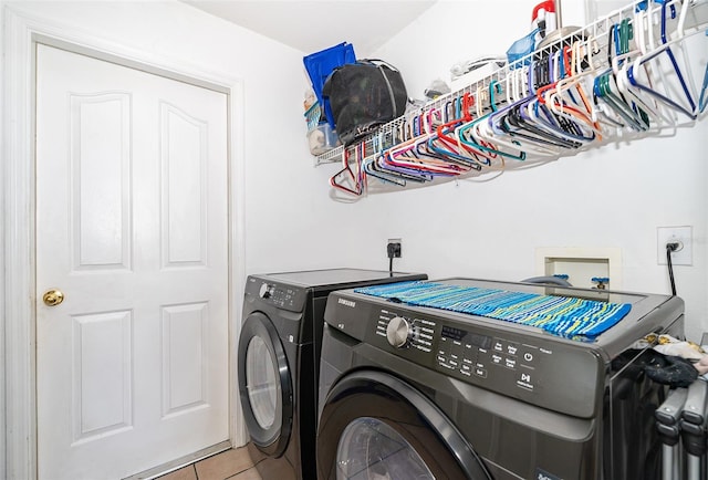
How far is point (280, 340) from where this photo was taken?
1.28 meters

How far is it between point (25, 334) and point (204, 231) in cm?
82

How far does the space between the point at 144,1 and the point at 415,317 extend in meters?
1.95

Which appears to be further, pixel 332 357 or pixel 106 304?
pixel 106 304

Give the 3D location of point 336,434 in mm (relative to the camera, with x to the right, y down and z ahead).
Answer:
(-45, 505, 884)

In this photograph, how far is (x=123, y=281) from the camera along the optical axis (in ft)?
5.37

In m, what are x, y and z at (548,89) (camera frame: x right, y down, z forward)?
(0.50, -0.39, 0.88)

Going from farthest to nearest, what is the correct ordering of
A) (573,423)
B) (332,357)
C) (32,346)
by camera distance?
(32,346) → (332,357) → (573,423)

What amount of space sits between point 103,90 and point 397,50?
155 cm

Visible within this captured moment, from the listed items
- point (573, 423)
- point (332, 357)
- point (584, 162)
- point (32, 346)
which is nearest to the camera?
point (573, 423)

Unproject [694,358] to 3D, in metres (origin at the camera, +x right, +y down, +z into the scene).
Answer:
(0.65, 0.23, 0.65)

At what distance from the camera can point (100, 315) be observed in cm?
158

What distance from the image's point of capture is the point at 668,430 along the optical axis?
0.52m

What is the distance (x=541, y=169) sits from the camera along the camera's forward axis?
1.32 m

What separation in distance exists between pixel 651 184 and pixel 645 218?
4.2 inches

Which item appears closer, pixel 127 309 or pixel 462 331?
pixel 462 331

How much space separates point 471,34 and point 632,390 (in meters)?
1.57

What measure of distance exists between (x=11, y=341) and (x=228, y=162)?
121 centimetres

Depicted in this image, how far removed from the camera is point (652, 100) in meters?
0.90

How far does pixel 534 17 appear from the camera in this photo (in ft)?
3.75

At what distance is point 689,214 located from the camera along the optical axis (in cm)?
98

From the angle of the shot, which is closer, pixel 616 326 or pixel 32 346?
pixel 616 326

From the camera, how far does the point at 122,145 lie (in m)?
1.65
